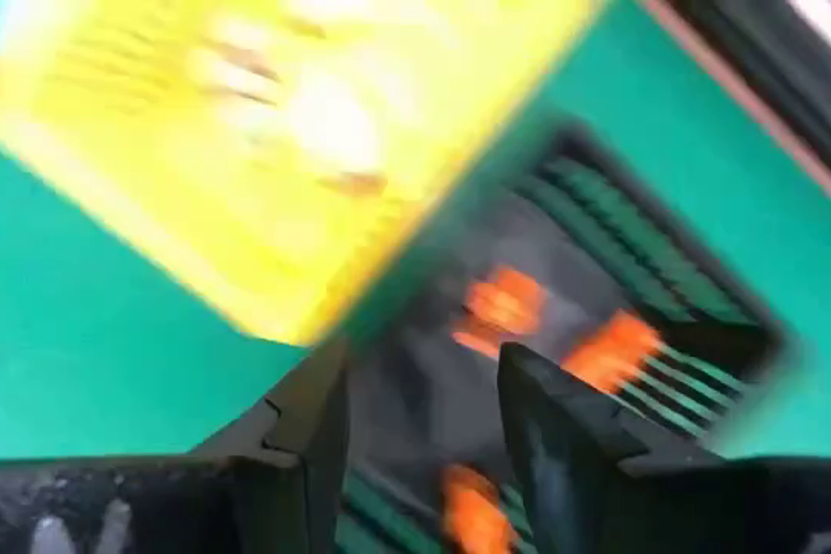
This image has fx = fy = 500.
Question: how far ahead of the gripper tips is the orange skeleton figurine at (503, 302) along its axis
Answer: 79 mm

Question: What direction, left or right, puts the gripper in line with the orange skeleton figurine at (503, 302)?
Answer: right

